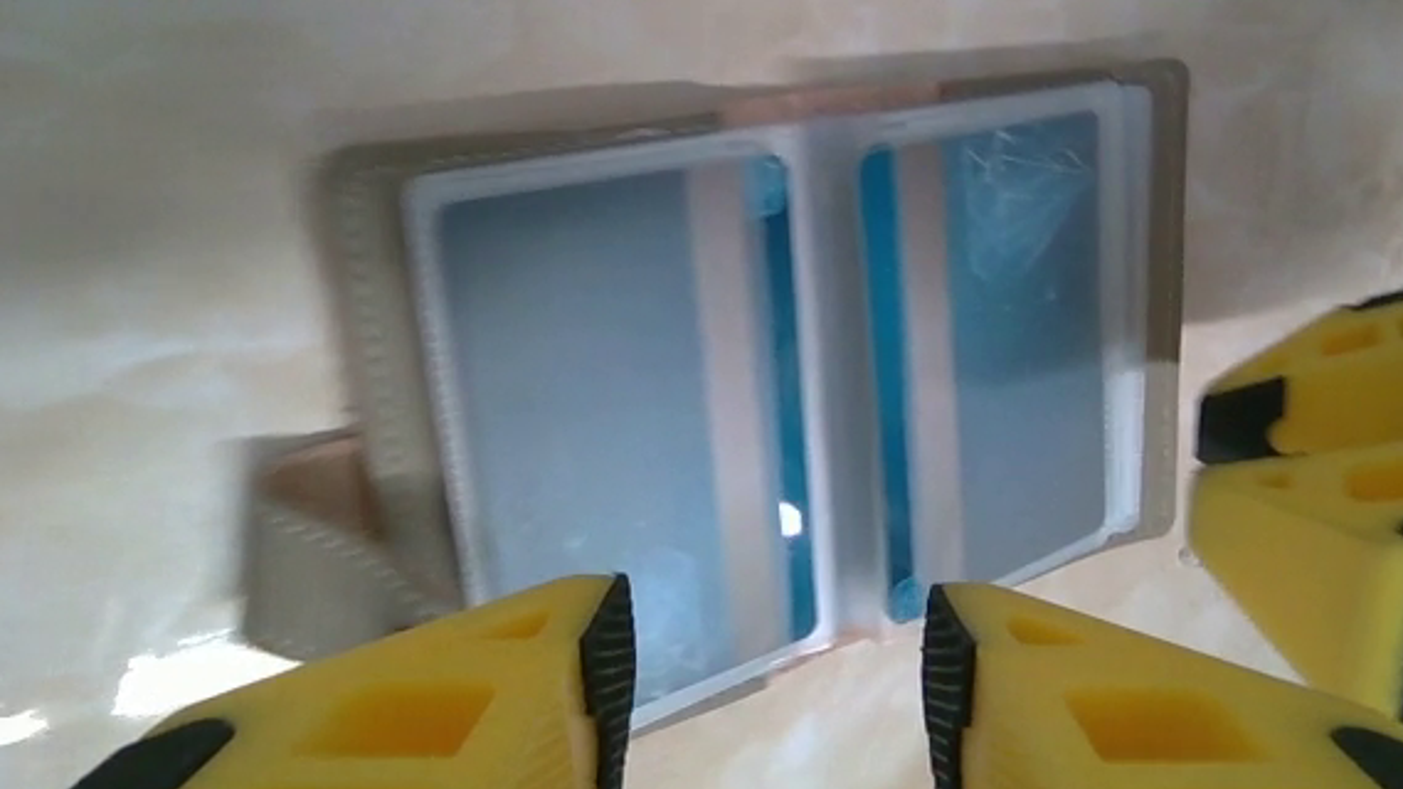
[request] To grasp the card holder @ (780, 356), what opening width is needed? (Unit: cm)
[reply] about 9.8 cm
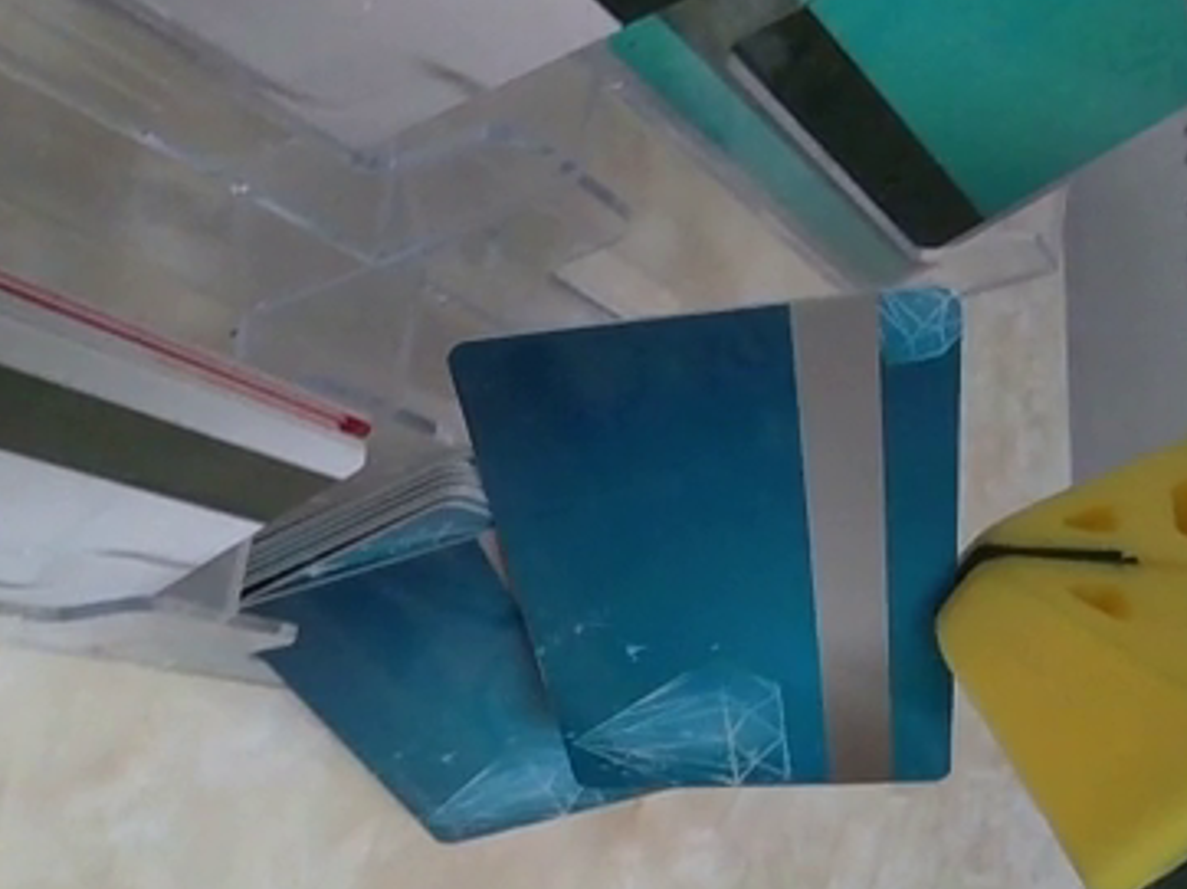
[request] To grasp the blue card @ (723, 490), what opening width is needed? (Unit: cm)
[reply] about 5.4 cm
